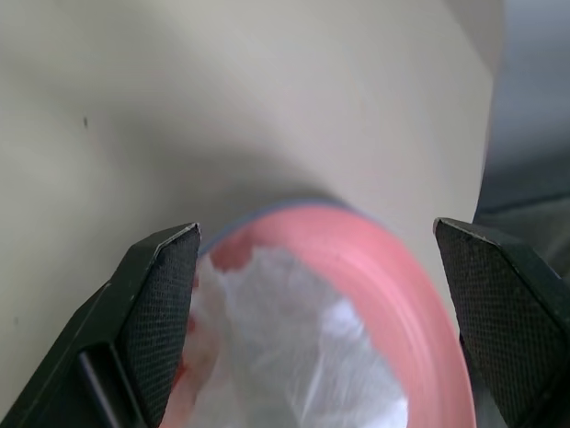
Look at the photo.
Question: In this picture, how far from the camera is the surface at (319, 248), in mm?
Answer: Looks like 191mm.

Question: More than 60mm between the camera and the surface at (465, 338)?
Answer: Yep.

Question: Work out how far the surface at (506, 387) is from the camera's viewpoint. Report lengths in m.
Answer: 0.072m or so.

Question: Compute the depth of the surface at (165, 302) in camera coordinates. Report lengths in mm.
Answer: 74mm, roughly.

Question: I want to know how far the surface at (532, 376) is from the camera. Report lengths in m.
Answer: Depth: 0.065m.

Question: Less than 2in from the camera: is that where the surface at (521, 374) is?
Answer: Nope.

